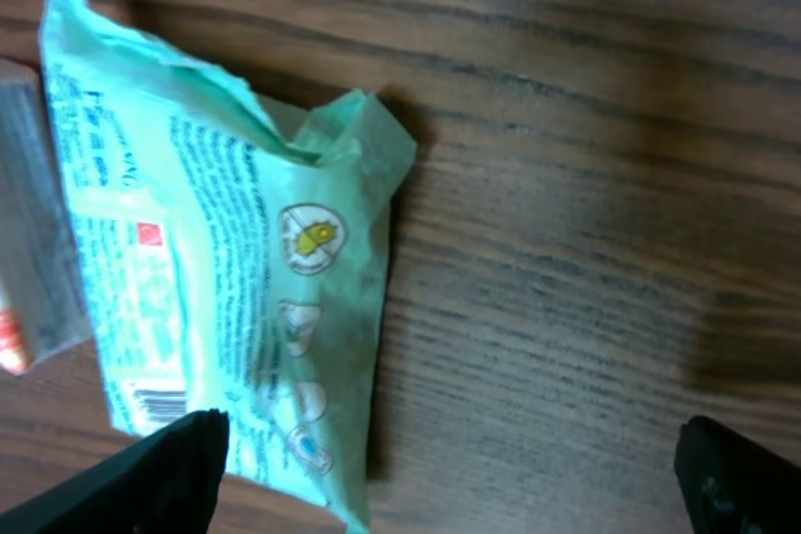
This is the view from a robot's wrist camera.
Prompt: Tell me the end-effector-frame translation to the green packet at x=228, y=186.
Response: left: 0.038 metres, up: 0.048 metres, forward: 0.007 metres

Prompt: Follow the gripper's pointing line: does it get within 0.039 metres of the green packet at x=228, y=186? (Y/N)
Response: N

